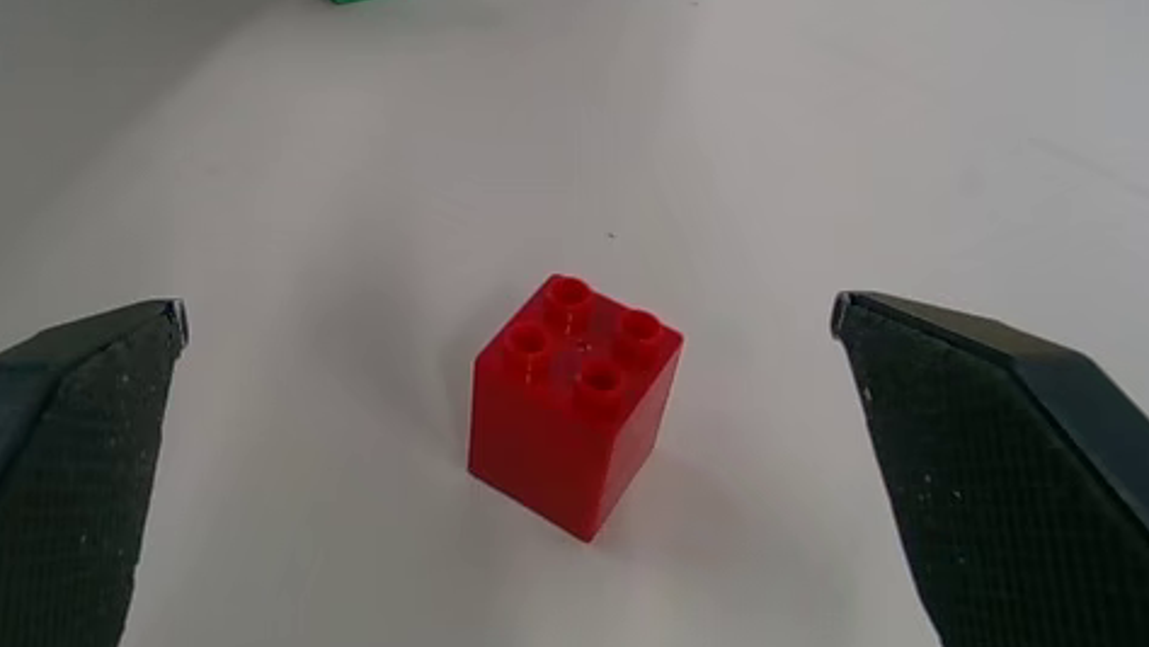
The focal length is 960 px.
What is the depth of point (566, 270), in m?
0.257
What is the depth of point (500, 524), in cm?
20.4
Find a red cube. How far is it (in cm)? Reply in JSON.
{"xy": [573, 403], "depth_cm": 17.8}
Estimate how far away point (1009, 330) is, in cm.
8.2
